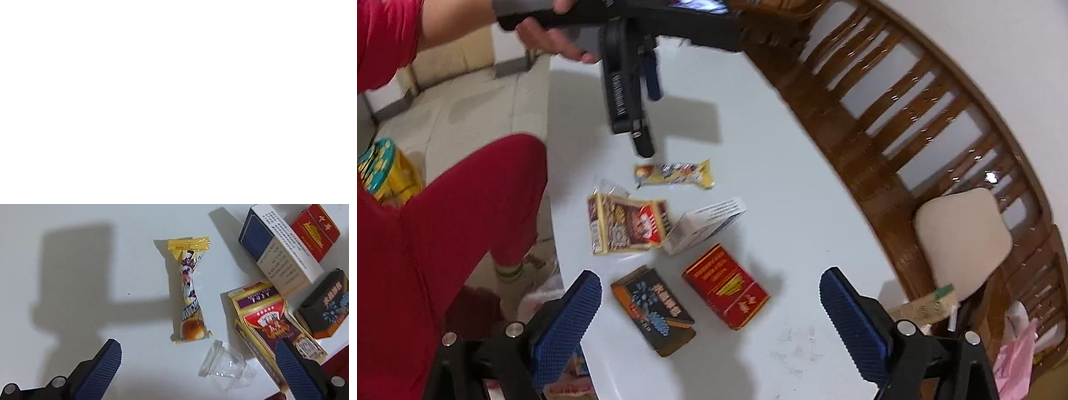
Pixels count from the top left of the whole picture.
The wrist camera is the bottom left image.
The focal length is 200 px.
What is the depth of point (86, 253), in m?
0.20
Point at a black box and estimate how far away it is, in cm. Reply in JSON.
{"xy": [327, 303], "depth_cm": 19.0}
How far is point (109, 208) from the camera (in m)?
0.21
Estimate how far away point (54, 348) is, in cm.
19.0
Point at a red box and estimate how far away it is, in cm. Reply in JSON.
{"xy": [314, 230], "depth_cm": 20.2}
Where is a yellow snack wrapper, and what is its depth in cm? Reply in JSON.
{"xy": [189, 290], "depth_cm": 18.5}
